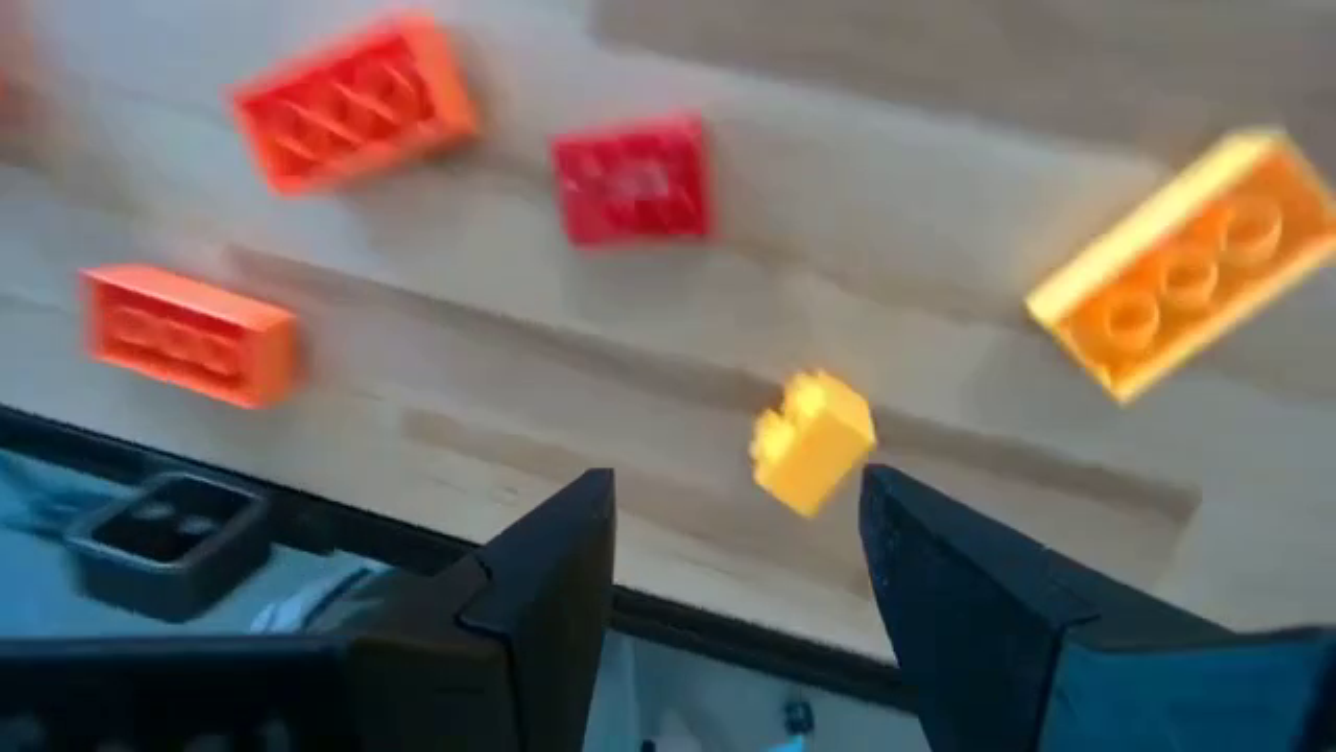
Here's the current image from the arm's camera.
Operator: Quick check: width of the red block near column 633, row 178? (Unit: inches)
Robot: 1.7 inches
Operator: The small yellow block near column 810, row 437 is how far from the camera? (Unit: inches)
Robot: 7.6 inches
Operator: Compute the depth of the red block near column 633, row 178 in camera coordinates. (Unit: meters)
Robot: 0.193 meters
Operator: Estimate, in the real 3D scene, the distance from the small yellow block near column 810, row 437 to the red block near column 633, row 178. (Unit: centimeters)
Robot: 8.9 centimeters
